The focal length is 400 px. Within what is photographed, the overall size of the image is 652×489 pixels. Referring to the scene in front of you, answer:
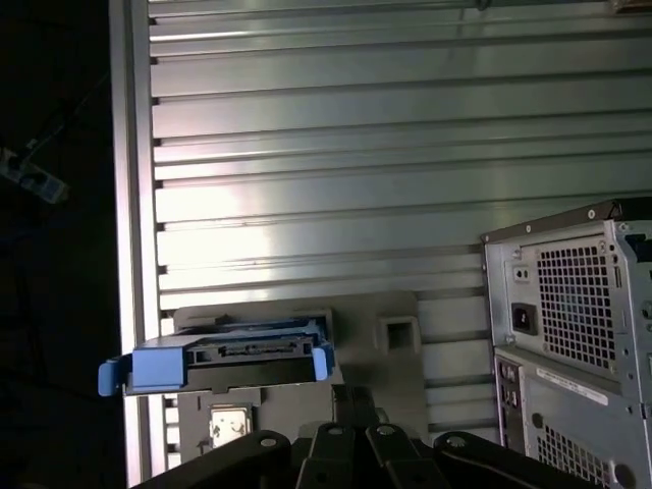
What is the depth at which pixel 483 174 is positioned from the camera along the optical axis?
37.9 cm

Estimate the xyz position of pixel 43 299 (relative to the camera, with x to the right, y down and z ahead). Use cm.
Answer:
(-82.9, 14.4, 116.8)

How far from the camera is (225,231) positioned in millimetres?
370

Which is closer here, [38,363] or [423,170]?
[423,170]

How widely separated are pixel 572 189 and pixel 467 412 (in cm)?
23.1

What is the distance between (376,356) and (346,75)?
26.2cm

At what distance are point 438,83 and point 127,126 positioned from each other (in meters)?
0.296

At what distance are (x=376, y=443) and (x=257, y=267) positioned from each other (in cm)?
27.7

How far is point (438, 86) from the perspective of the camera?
0.384m

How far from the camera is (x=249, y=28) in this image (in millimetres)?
382

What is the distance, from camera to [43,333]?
3.819ft

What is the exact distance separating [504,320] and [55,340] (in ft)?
4.146

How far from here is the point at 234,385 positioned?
8.20 inches

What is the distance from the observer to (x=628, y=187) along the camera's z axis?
0.382m

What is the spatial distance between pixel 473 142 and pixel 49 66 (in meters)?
1.362

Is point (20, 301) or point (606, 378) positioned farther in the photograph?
point (20, 301)

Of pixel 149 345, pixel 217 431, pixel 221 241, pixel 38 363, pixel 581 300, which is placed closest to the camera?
pixel 149 345

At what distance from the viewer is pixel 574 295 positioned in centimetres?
26.5

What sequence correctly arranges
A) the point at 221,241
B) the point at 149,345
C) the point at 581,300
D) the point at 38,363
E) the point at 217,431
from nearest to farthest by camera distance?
the point at 149,345 → the point at 581,300 → the point at 217,431 → the point at 221,241 → the point at 38,363

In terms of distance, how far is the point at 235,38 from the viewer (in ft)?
1.252

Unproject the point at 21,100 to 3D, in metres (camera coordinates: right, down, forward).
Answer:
(-0.913, -0.449, 1.197)

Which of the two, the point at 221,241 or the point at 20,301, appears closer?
the point at 221,241

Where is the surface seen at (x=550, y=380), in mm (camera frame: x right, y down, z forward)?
(152, 88, 270)
